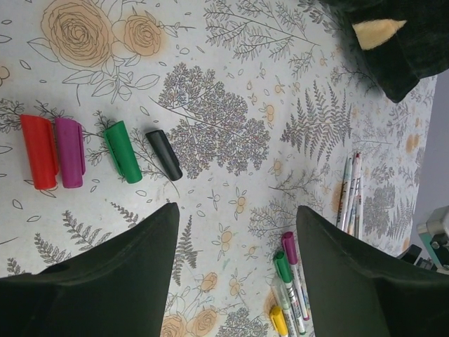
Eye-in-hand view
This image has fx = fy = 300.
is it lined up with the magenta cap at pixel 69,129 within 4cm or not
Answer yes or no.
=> No.
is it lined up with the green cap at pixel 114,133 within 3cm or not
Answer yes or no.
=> No.
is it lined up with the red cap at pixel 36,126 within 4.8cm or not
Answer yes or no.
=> No.
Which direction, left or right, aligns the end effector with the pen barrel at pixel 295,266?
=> Right.
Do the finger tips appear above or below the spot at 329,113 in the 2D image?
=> Below.
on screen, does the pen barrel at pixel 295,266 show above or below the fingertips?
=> Below.
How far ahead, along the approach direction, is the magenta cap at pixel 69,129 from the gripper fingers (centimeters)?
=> 4.8cm.
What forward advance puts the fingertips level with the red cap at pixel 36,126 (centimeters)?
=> 4.1cm.
